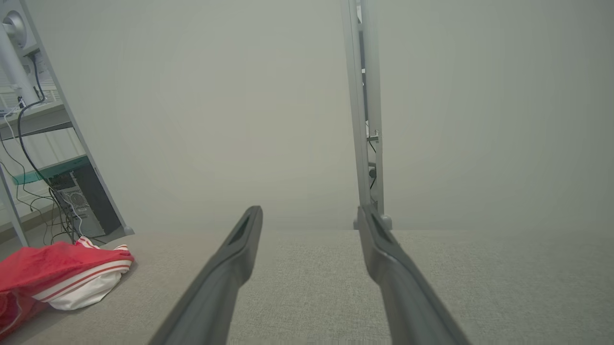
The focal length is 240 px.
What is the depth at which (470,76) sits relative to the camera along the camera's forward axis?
522 mm

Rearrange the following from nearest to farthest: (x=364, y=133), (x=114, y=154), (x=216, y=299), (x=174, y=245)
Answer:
(x=216, y=299), (x=174, y=245), (x=364, y=133), (x=114, y=154)

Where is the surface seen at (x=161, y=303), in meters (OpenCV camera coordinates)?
(-0.201, 0.158, 0.326)

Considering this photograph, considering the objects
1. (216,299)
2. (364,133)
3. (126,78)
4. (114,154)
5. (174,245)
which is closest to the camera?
(216,299)

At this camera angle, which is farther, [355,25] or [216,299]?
[355,25]

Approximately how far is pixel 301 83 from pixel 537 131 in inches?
22.56

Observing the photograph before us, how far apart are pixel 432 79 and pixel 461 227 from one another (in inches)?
16.05

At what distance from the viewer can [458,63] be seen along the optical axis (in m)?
0.519

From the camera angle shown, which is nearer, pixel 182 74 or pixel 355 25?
pixel 355 25

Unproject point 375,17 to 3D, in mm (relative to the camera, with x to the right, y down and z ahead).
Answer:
(158, -395, 530)

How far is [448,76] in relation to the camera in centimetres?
53.5

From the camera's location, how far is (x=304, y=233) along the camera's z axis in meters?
0.472

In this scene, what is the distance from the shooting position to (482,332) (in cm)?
22.1

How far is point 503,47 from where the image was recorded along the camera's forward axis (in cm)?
48.5

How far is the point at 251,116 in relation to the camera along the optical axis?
681mm

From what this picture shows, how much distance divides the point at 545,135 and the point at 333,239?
0.556 metres

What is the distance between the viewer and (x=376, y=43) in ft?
1.807

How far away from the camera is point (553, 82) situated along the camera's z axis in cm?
48.1

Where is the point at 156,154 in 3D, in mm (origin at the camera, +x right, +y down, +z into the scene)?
(-511, -123, 804)

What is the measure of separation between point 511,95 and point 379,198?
38.6 centimetres

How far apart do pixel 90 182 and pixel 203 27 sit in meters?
1.240

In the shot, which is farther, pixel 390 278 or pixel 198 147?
pixel 198 147

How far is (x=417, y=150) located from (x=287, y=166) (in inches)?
14.28
